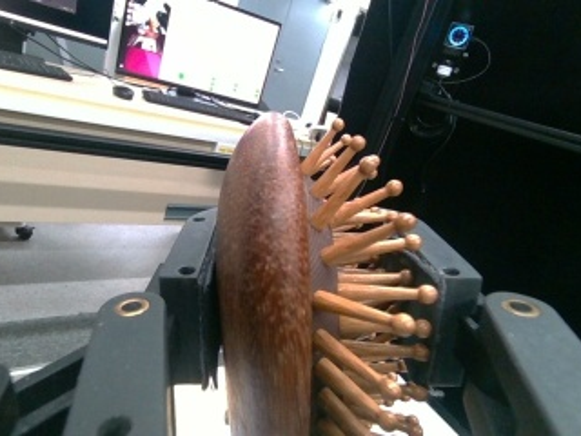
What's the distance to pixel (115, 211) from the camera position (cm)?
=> 134.9 centimeters.
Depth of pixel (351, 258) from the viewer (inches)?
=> Approximately 3.7 inches.
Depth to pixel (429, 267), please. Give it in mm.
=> About 87 millimeters.
